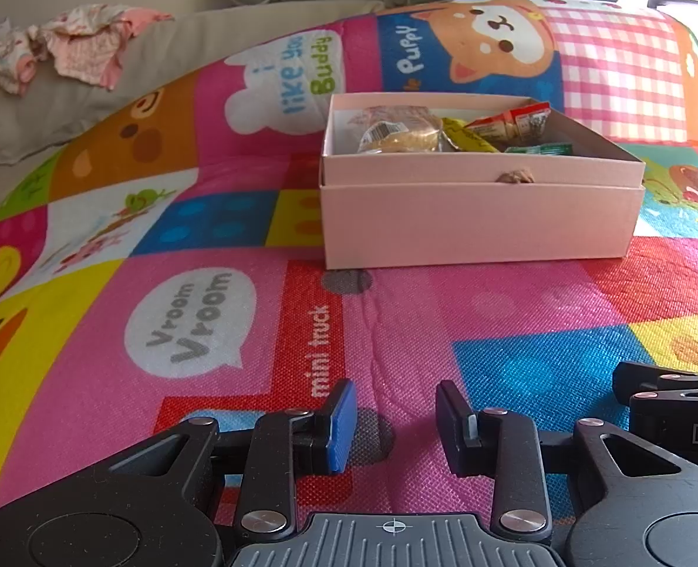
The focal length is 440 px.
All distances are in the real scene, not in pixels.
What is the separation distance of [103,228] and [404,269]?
320 mm

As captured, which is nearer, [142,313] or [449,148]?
[142,313]

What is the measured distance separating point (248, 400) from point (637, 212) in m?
0.248

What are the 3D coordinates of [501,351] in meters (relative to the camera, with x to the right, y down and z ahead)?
(0.070, 0.031, 0.190)

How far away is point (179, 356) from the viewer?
0.620 feet

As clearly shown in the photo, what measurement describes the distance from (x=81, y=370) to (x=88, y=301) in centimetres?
6.5

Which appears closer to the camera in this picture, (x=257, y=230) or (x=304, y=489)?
(x=304, y=489)

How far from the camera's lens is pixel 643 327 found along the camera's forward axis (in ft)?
0.640

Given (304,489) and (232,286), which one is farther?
(232,286)

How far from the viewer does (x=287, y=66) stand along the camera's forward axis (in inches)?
16.36

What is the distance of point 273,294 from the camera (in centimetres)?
23.0

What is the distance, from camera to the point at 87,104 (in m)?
0.962

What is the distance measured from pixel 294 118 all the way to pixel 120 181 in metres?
0.201

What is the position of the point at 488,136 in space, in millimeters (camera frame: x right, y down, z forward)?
(108, -117, 320)

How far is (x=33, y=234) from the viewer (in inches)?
16.28

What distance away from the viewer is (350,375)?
0.181m

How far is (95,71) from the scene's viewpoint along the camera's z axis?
92.1 cm
